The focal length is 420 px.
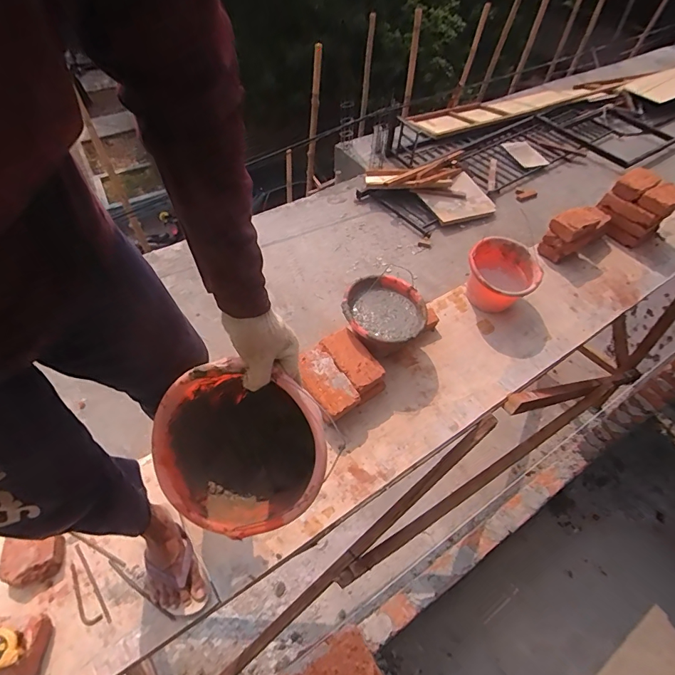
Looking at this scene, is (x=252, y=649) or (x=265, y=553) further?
(x=252, y=649)

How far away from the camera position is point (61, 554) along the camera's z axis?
91.4 centimetres

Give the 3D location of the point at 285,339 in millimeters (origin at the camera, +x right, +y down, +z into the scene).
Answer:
(-64, 2, 513)

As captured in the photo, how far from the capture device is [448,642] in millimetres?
1847

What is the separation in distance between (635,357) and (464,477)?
4.013 ft

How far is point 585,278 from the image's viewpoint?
1.523 meters

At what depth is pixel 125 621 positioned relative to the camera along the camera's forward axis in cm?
86.8

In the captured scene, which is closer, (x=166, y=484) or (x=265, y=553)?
(x=166, y=484)

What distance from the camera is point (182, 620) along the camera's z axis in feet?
2.857

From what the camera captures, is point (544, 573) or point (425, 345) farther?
point (544, 573)

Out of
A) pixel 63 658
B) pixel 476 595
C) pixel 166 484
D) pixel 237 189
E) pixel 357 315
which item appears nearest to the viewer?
pixel 237 189

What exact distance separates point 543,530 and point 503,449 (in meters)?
0.432

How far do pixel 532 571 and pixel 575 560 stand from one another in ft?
0.738

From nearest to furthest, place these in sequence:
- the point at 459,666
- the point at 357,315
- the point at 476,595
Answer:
1. the point at 357,315
2. the point at 459,666
3. the point at 476,595

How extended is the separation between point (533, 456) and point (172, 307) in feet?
7.447

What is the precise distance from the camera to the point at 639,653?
1768 millimetres

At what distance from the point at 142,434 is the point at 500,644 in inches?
79.17

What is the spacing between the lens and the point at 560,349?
137.1cm

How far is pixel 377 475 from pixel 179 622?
0.539m

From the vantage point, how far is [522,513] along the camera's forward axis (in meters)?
1.920

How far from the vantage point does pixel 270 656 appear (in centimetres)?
179.0

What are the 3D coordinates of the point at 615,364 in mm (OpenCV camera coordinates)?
(1603, 158, 2409)

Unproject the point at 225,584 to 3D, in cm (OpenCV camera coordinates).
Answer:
(-24.7, 54.4, 91.9)
